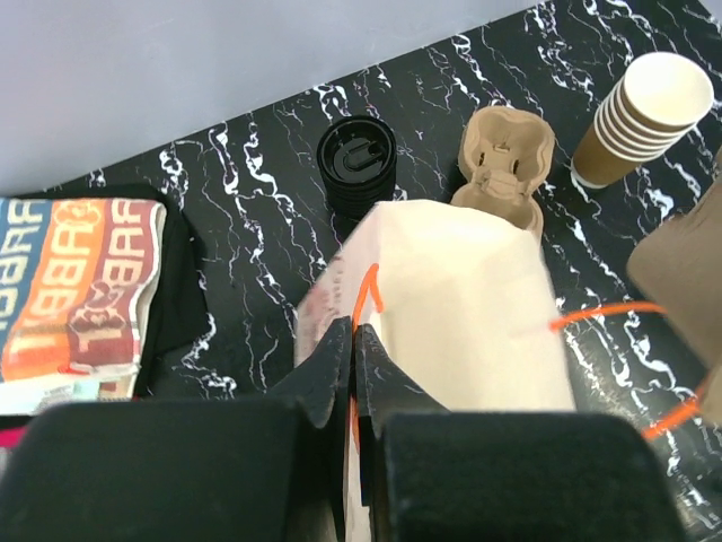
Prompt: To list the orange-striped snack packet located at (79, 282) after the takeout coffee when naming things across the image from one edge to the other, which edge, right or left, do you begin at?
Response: right

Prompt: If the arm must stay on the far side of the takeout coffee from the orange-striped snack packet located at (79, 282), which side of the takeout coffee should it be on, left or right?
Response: right

